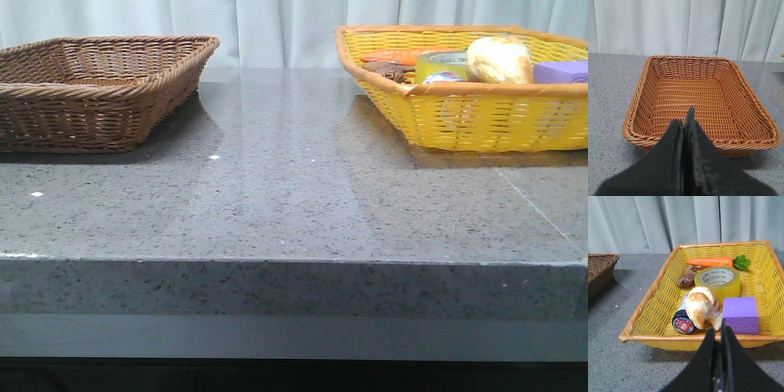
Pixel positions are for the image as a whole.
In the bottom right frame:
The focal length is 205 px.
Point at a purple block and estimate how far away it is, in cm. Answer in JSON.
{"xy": [740, 314], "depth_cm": 34.7}
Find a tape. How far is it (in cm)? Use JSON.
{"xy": [717, 280], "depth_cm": 52.6}
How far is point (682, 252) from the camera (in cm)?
62.0
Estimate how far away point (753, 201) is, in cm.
66.9
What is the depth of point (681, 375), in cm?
7.1
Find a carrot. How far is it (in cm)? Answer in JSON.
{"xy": [711, 261], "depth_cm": 59.3}
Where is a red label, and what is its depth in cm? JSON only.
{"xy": [684, 323], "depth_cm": 38.3}
